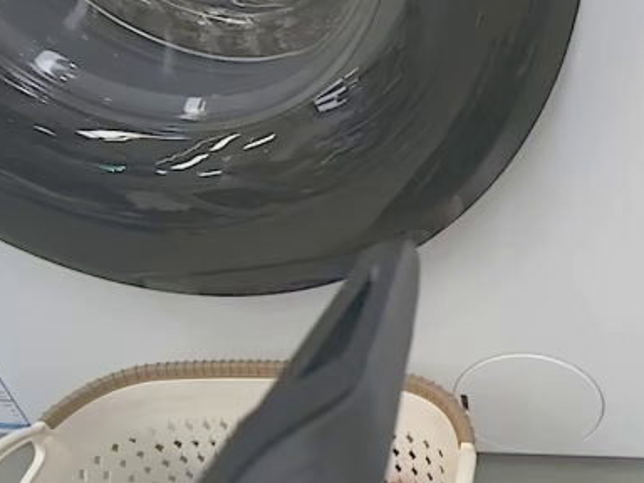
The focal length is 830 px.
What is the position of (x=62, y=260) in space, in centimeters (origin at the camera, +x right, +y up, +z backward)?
(-15.0, -0.9, -55.9)

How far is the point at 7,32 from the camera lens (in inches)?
20.51

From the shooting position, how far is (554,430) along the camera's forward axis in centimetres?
59.2

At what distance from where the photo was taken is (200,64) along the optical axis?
1.696 ft

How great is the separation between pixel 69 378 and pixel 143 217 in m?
0.221

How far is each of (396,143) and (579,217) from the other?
12.3 cm

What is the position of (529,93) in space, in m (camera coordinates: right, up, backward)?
(0.094, 0.068, -0.374)

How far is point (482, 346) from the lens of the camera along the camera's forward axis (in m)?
0.556

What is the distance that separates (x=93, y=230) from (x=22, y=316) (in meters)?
0.153

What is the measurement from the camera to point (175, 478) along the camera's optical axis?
66.0 cm

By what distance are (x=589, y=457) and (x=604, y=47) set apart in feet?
1.165

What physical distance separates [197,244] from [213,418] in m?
0.162

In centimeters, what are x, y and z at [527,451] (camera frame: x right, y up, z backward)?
(14.9, -15.6, -61.8)

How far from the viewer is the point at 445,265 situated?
0.521 meters

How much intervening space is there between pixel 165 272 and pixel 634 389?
1.012 ft

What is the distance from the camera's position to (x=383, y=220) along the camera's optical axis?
453 millimetres

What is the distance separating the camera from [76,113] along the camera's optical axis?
0.523 m

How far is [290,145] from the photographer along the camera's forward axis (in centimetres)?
47.1
